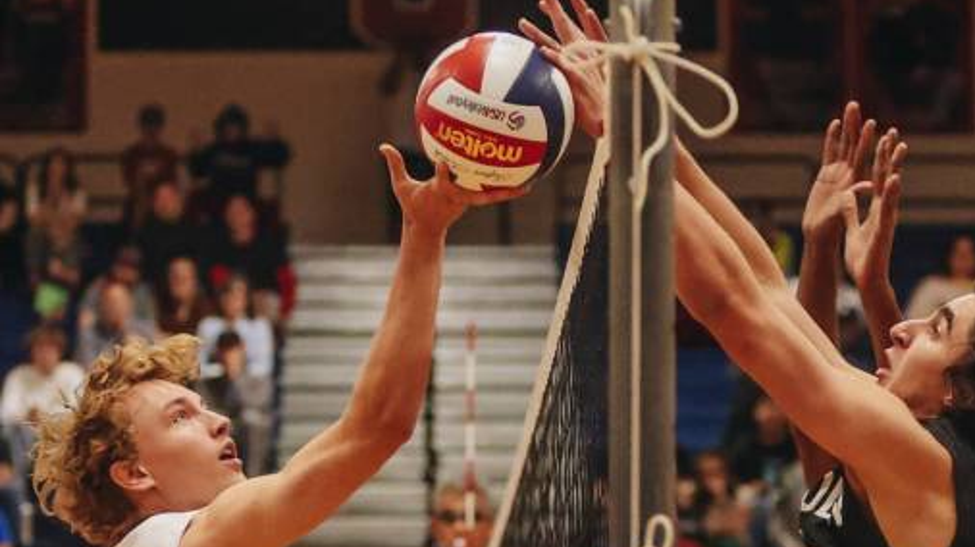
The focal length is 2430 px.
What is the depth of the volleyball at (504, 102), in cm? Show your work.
Opposite edges: (414, 112), (574, 112)
True span ~ 29.6 cm
Apparent span = 574 - 414 = 160 px
Depth = focal length * true span / apparent span = 2430 * 29.6 / 160 = 449.6 cm
